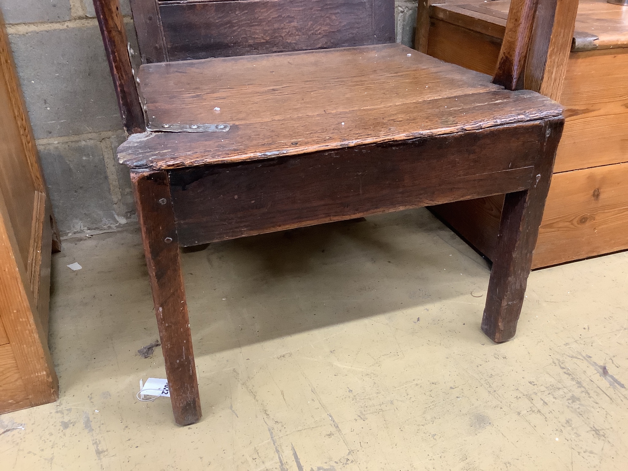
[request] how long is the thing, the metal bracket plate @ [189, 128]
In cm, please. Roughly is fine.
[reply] 11 centimetres
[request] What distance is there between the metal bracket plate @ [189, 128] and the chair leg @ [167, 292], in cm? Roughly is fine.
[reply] 23 centimetres
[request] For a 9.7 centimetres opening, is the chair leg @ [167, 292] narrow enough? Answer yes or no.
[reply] yes
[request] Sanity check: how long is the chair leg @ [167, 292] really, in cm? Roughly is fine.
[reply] 35 centimetres
